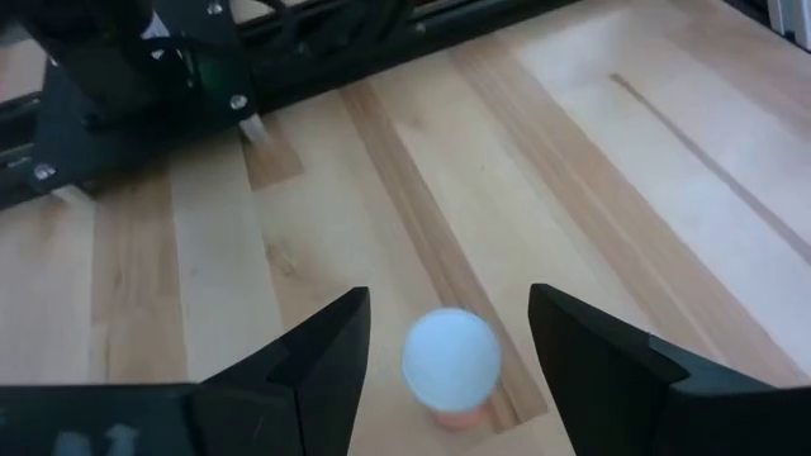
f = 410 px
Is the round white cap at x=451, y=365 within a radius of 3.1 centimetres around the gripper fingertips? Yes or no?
Yes.
